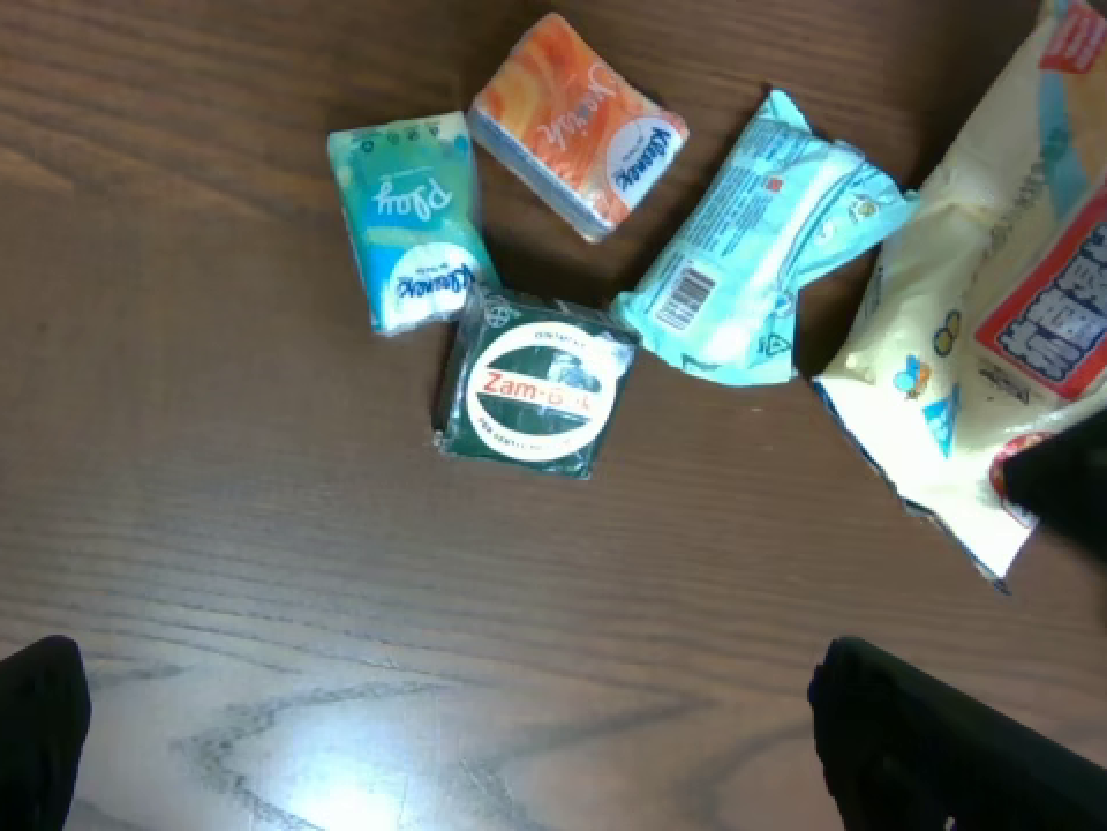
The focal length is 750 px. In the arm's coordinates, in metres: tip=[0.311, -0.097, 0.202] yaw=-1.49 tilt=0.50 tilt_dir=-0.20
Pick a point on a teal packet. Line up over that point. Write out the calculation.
Teal packet: pixel (801, 206)
Where the gripper would land: (364, 509)
Gap right in the image ≈ 0.164 m
Gap up in the image ≈ 0.121 m
Image right, in the arm's axes = (cos(yaw), sin(yaw)) = (cos(-1.49), sin(-1.49)) = (0.081, -0.997)
Image up, in the arm's axes = (-sin(yaw), cos(yaw)) = (0.997, 0.081)
Move = gap right × image right + gap up × image up = 0.164 × (0.081, -0.997) + 0.121 × (0.997, 0.081) = (0.134, -0.154) m
Goal = tip + move = (0.311, -0.097) + (0.134, -0.154) = (0.445, -0.251) m
Distance to move = √(0.134² + (-0.154)²) = 0.204 m
Lined up before the move (within 0.02 m)? 0.204 ≥ 0.02, so no
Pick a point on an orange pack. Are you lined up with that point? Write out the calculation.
Orange pack: pixel (586, 139)
Where the gripper would land: (364, 509)
Gap right in the image ≈ 0.080 m
Gap up in the image ≈ 0.143 m
Image right, in the arm's axes = (cos(yaw), sin(yaw)) = (cos(-1.49), sin(-1.49)) = (0.081, -0.997)
Image up, in the arm's axes = (-sin(yaw), cos(yaw)) = (0.997, 0.081)
Move = gap right × image right + gap up × image up = 0.080 × (0.081, -0.997) + 0.143 × (0.997, 0.081) = (0.149, -0.068) m
Goal = tip + move = (0.311, -0.097) + (0.149, -0.068) = (0.460, -0.165) m
Distance to move = √(0.149² + (-0.068)²) = 0.164 m
Lined up (within 0.02 m)? 0.164 ≥ 0.02, so no
